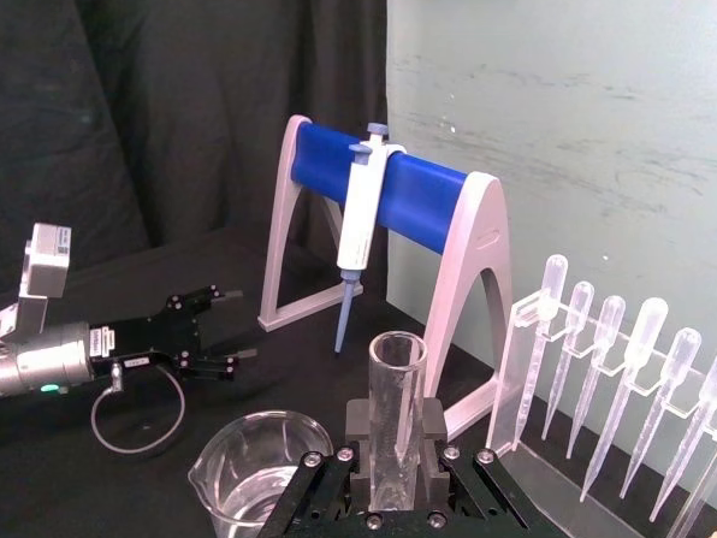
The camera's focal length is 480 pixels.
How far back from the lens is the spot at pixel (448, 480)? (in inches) Looks like 5.4 in.
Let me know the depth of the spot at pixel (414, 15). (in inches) 33.6 in or so.
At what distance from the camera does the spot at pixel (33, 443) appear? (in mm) Somewhere near 489 mm.
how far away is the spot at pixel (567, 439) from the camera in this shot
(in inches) Around 19.2 in.
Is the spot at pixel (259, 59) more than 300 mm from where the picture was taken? yes
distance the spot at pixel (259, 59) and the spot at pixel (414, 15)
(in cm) Estimated: 29.3 cm.
